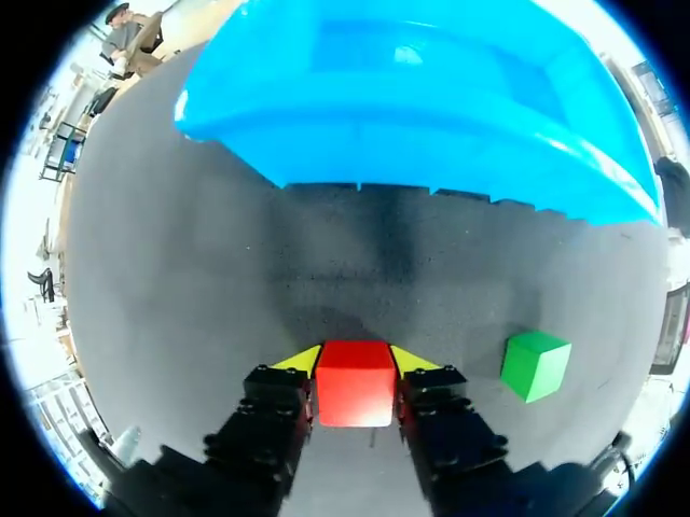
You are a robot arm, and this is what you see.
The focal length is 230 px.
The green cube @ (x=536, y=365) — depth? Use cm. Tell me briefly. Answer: Its depth is about 7.5 centimeters.
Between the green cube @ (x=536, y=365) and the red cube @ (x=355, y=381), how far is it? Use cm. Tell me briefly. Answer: Straight line: 8.8 centimeters.
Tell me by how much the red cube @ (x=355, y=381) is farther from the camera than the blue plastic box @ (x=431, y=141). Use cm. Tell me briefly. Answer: I'd say 2.3 centimeters.
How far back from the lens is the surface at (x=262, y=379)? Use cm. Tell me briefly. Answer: 7.1 centimeters from the camera.
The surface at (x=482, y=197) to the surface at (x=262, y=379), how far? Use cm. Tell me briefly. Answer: Best guess: 12.9 centimeters.
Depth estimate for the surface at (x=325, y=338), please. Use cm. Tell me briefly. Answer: I'd estimate 10.4 centimeters.
